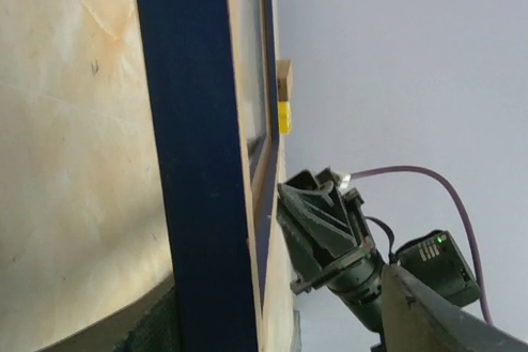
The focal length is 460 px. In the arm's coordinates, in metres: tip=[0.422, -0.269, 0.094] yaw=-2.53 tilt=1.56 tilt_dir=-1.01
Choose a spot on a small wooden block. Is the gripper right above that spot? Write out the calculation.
Small wooden block: at (285, 73)
Going straight down, the gripper lands at: (80, 289)
Gap right in the image: about 0.194 m
Gap up in the image: about 0.378 m
Image right, in the arm's axes = (cos(yaw), sin(yaw)) = (cos(-2.53), sin(-2.53)) = (-0.819, -0.574)
Image up, in the arm's axes = (-sin(yaw), cos(yaw)) = (0.574, -0.819)
Move = gap right * image right + gap up * image up = 0.194 * (-0.819, -0.574) + 0.378 * (0.574, -0.819) = (0.058, -0.421) m
Target = tip + move = (0.422, -0.269) + (0.058, -0.421) = (0.480, -0.690) m
Distance to move = sqrt(0.058^2 + (-0.421)^2) = 0.425 m
Lined up (within 0.02 m)? 0.425 >= 0.02, so no
